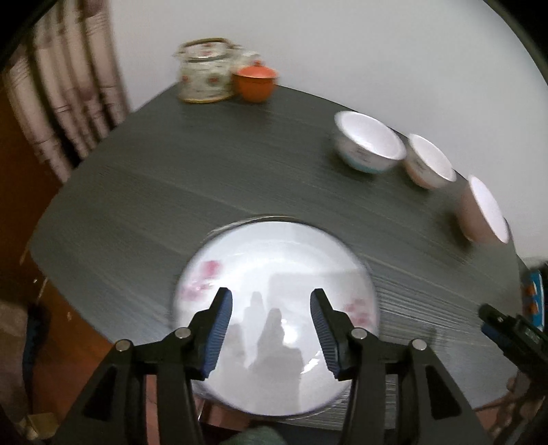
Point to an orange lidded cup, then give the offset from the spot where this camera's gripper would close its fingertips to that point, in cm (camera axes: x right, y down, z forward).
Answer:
(255, 84), offset (-2.6, -31.3, 18.4)

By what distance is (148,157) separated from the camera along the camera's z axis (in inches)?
10.61

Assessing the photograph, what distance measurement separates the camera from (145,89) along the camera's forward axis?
20.20 inches

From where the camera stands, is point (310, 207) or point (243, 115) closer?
point (310, 207)

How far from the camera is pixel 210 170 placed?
0.268 m

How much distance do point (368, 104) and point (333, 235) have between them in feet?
1.226

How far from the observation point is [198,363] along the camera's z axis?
0.062 meters

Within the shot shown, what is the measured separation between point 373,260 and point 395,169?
0.681 feet

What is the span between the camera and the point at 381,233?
256 millimetres

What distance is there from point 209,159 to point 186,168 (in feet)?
0.116

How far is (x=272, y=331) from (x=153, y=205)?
0.664 feet

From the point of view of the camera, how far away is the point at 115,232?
0.692 feet

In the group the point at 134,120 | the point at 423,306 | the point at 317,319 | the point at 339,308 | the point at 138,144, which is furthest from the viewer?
the point at 134,120

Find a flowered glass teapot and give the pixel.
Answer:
(204, 75)

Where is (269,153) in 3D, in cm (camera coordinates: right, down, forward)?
(-0.1, -12.1, 29.5)

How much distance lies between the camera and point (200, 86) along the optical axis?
31.6 centimetres

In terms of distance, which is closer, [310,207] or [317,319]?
[317,319]

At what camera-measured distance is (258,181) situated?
26.8 cm

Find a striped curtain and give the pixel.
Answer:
(69, 86)

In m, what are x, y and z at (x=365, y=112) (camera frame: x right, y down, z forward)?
(0.231, -0.297, 0.404)
